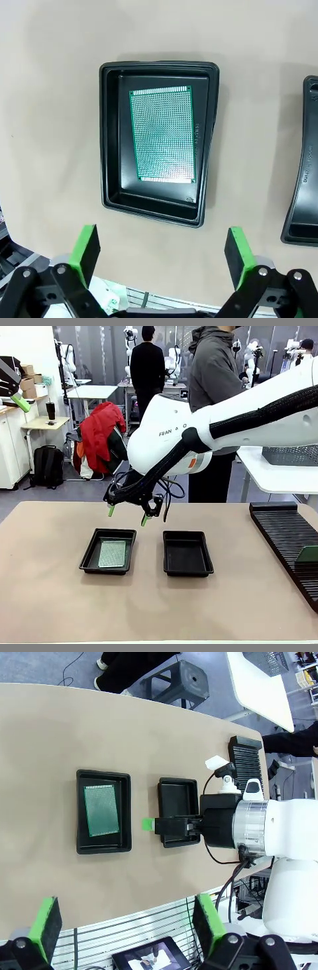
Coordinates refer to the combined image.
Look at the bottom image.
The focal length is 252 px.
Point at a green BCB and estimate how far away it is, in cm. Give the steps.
Position in the image: (100, 811)
Endpoints: (98, 786), (104, 834)
Apparent span = sqrt((104 - 98)^2 + (834 - 786)^2) = 48 px
Real span: about 11.7 cm
Depth = focal length * real span / apparent span = 252 * 11.7 / 48 = 61.4 cm
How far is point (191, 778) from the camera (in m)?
0.75
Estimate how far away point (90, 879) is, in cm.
59.3
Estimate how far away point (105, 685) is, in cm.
133.9
